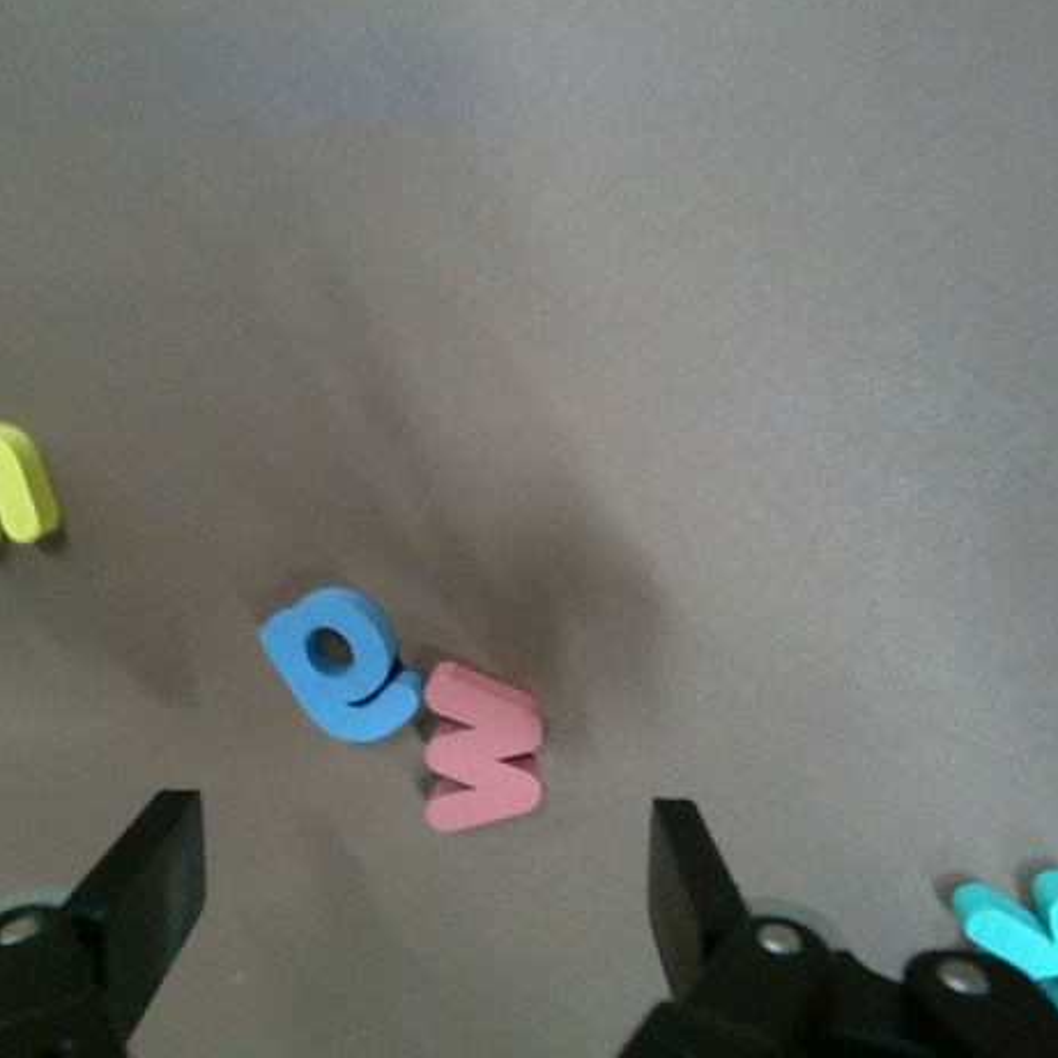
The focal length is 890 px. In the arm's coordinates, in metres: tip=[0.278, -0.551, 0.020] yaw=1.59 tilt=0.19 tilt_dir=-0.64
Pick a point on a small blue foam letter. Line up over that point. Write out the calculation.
Small blue foam letter: at (362, 695)
Going straight down, the gripper lands at: (447, 786)
Error right in the image ≈ -0.017 m
Error up in the image ≈ 0.020 m
Image right, in the arm's axes = (cos(yaw), sin(yaw)) = (cos(1.59), sin(1.59)) = (-0.019, 1.000)
Image up, in the arm's axes = (-sin(yaw), cos(yaw)) = (-1.000, -0.019)
Move = error right × image right + error up × image up = -0.017 × (-0.019, 1.000) + 0.020 × (-1.000, -0.019) = (-0.020, -0.017) m
New position = tip + move = (0.278, -0.551) + (-0.020, -0.017) = (0.258, -0.568) m
Length of the move = √((-0.020)² + (-0.017)²) = 0.026 m
Lined up before moving (within 0.02 m)? 0.026 ≥ 0.02, so no
